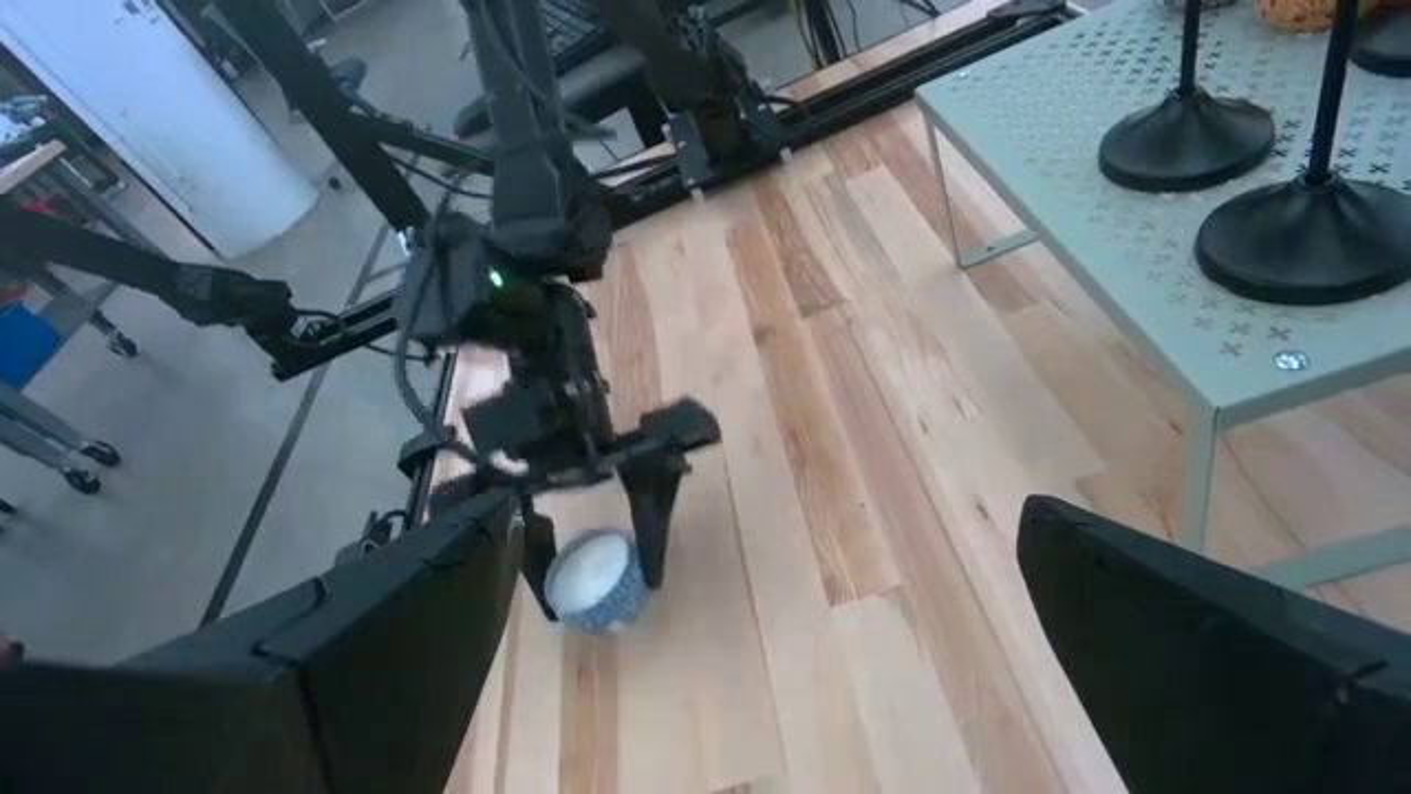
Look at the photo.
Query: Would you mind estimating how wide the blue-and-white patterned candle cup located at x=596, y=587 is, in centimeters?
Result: 5.7 centimetres.
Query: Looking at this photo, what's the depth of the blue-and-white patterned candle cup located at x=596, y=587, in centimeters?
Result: 41.3 centimetres.
